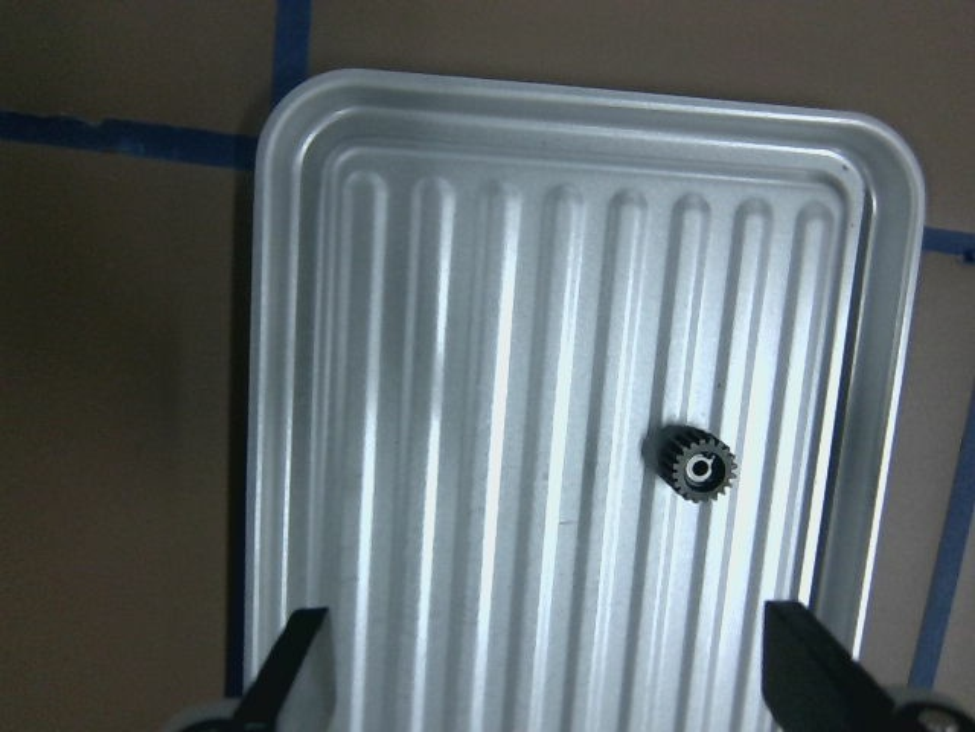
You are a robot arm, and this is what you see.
1. The small black bearing gear @ (695,464) closer than 58 mm to the fingertips? True or false?
False.
